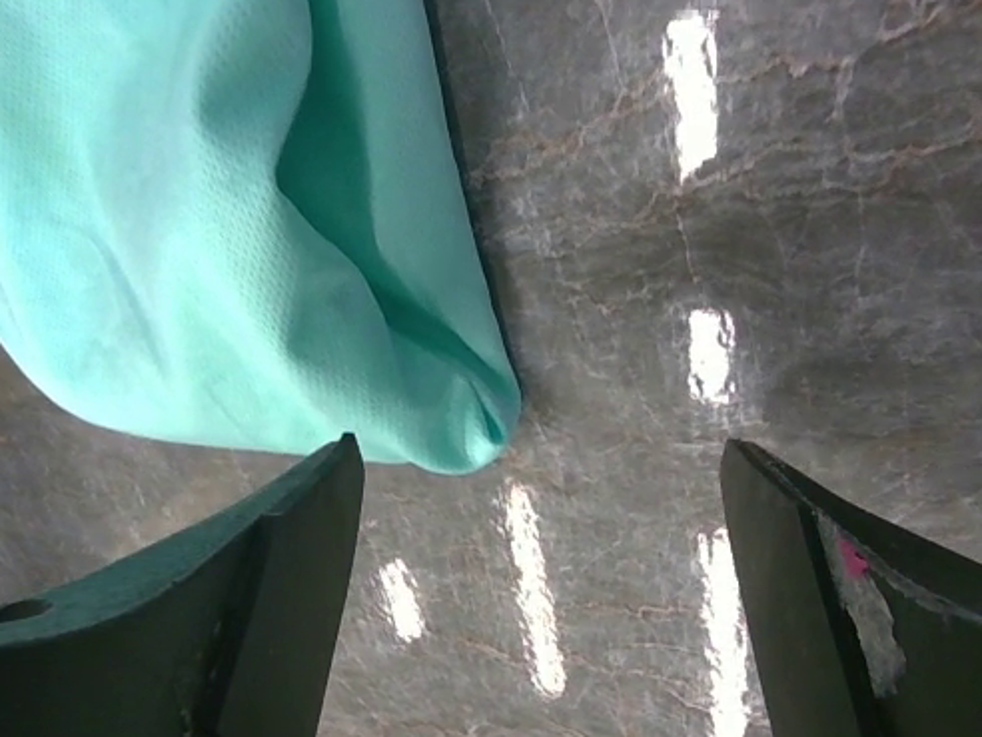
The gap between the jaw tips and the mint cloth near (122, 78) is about 128 mm.
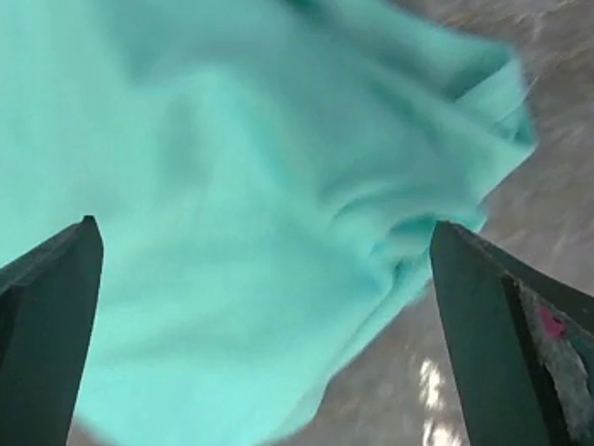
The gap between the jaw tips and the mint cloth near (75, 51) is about 111 mm.
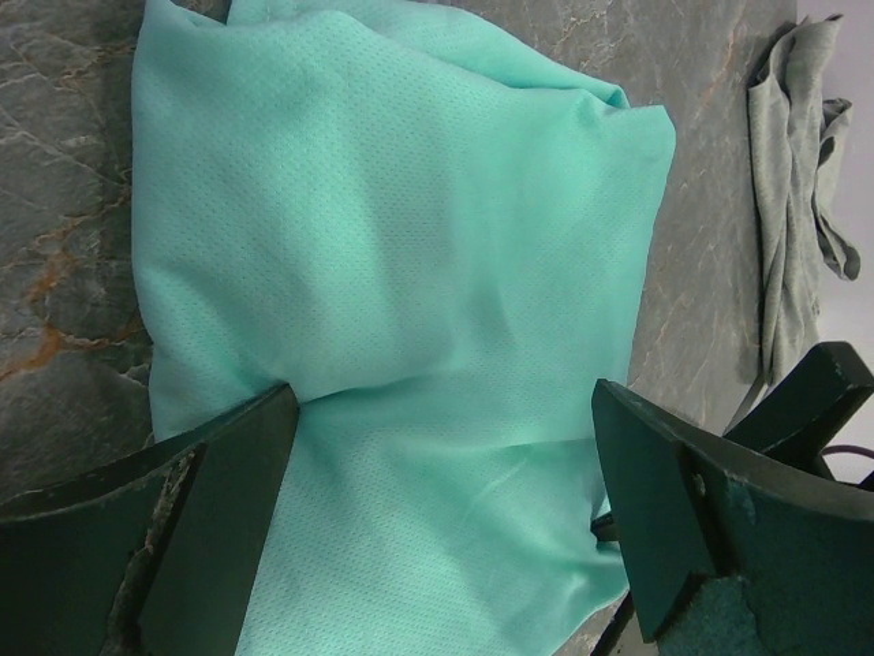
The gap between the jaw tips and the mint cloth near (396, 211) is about 52 mm.
